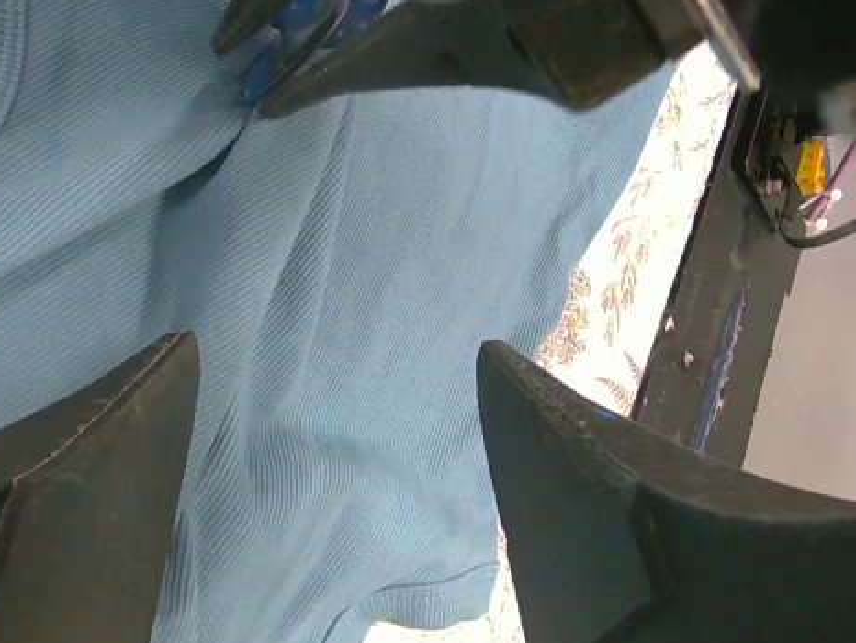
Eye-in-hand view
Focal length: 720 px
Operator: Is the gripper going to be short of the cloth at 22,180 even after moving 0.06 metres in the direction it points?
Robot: no
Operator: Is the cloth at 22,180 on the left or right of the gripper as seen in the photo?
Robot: left
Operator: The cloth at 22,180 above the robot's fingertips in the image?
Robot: yes
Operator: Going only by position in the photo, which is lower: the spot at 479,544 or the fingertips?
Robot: the spot at 479,544
